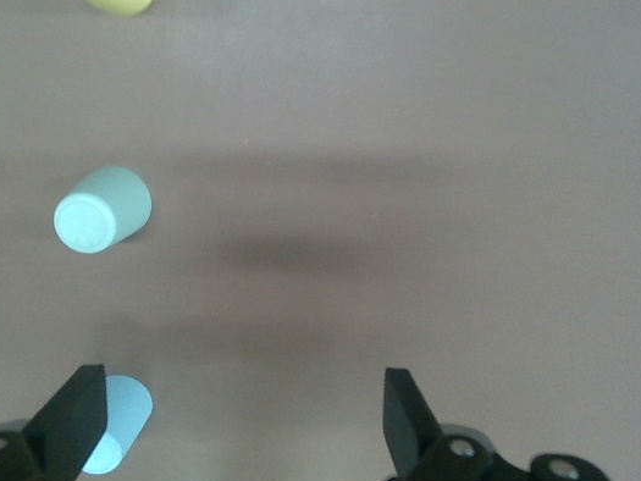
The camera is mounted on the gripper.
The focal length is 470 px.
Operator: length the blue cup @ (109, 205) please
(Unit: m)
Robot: Looks like 0.098 m.
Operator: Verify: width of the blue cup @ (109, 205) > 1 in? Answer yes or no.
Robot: yes
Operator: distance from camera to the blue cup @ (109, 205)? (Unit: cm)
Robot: Depth: 41.8 cm.
